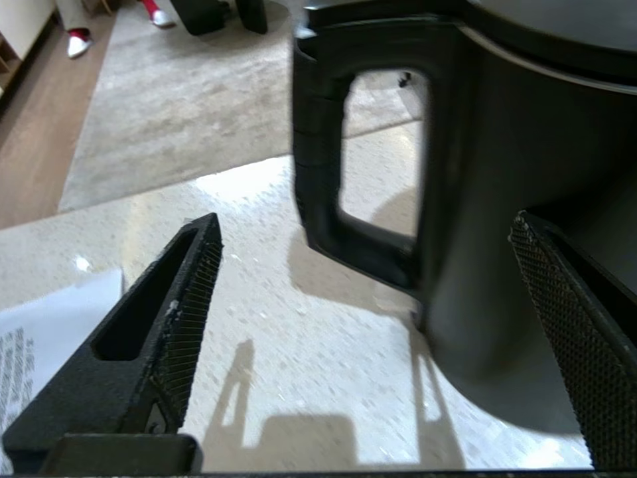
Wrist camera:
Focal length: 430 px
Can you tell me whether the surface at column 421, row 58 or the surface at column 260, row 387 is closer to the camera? the surface at column 421, row 58
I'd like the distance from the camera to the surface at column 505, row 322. 6.5in
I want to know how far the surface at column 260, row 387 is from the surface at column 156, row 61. 113.0in
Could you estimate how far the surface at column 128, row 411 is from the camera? 2.6in
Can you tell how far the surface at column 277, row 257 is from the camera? 12.3in
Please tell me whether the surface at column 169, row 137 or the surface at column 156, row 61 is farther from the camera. the surface at column 156, row 61
